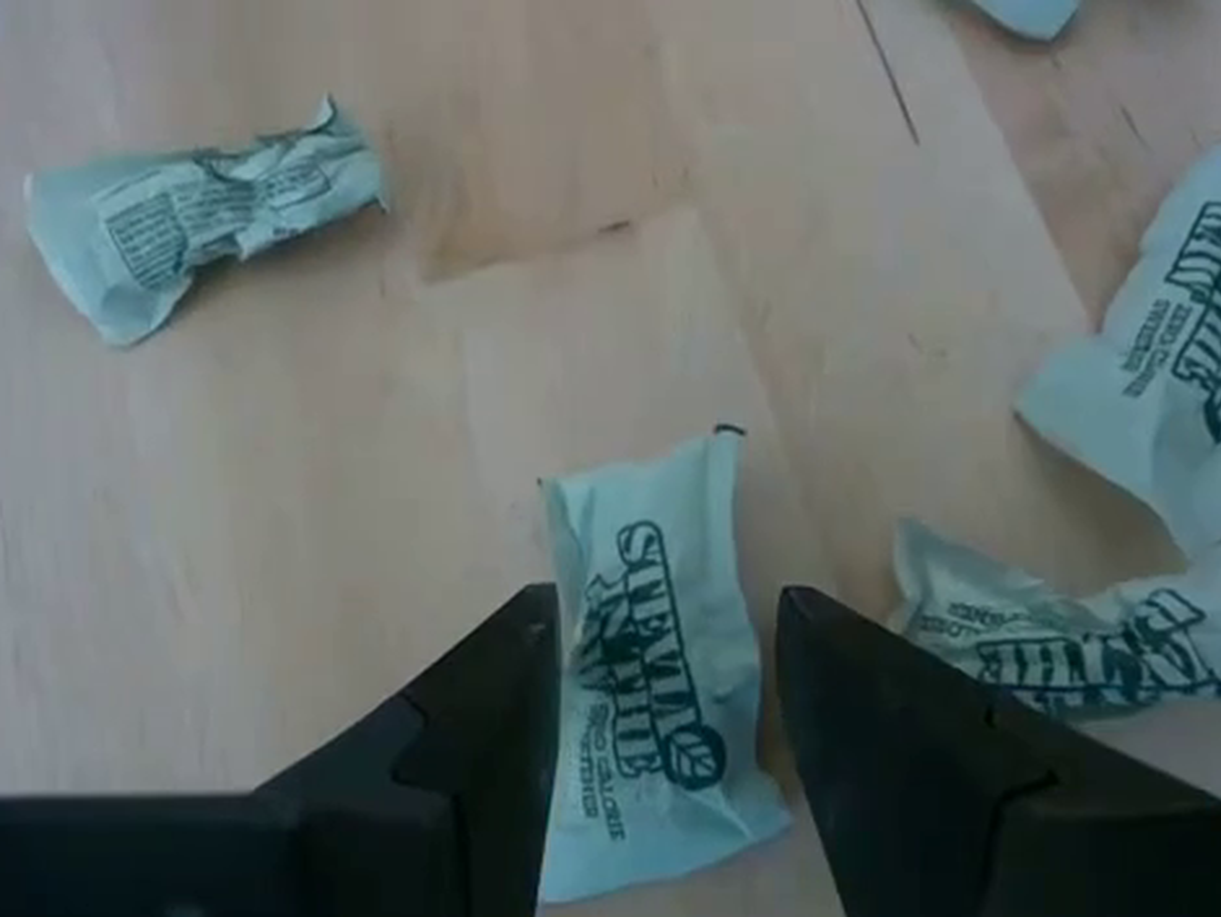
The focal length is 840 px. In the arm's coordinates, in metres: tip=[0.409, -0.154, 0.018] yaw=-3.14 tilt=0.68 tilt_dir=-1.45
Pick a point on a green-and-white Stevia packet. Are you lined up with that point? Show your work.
Green-and-white Stevia packet: at (655, 661)
Where the gripper would land if lowered vertically: (672, 622)
Offset right in the picture ≈ -0.002 m
Offset up in the picture ≈ -0.006 m
Picture right, in the arm's axes = (cos(yaw), sin(yaw)) = (cos(-3.14), sin(-3.14)) = (-1.000, -0.002)
Picture up, in the arm's axes = (-sin(yaw), cos(yaw)) = (0.002, -1.000)
Move = offset right * picture right + offset up * picture up = -0.002 * (-1.000, -0.002) + (-0.006) * (0.002, -1.000) = (0.002, 0.006) m
Goal = tip + move = (0.409, -0.154) + (0.002, 0.006) = (0.411, -0.148) m
Length of the move = sqrt(0.002^2 + 0.006^2) = 0.006 m
Lined up (within 0.02 m)? 0.006 < 0.02, so yes
